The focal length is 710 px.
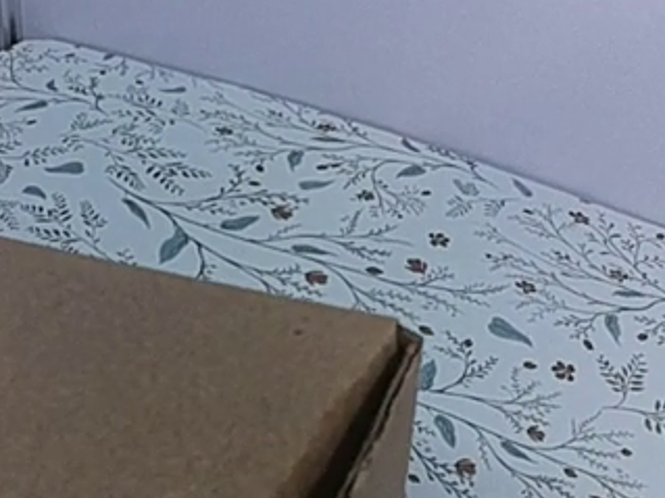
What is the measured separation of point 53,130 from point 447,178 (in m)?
0.340

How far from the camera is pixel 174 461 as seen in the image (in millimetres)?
63

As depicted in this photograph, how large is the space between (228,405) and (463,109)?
0.582 metres

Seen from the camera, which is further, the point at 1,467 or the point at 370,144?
the point at 370,144

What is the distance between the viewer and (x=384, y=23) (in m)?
0.605

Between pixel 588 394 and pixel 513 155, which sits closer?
pixel 588 394

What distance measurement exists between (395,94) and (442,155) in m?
0.071

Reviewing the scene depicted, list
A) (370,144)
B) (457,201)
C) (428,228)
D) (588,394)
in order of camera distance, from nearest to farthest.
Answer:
(588,394) → (428,228) → (457,201) → (370,144)

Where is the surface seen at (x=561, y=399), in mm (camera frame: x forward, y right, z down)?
(412, 140, 90)

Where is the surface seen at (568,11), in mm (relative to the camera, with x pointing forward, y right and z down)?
(539, 194, -194)

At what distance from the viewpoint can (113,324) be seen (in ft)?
0.274

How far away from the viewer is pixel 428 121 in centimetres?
64.0

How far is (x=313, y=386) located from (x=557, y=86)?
560 mm

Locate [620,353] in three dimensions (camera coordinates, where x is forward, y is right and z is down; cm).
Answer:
(45.4, 19.6, 7.0)

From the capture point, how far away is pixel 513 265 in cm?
51.4

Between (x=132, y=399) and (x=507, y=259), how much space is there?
472mm

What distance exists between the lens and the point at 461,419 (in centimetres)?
38.8

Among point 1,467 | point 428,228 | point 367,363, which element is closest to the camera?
point 1,467

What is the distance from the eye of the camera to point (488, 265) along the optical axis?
50.9cm

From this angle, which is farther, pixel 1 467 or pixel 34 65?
pixel 34 65

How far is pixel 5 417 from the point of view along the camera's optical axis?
0.067m

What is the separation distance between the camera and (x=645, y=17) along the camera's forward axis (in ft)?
1.700

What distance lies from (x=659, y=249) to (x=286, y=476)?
58.0 centimetres
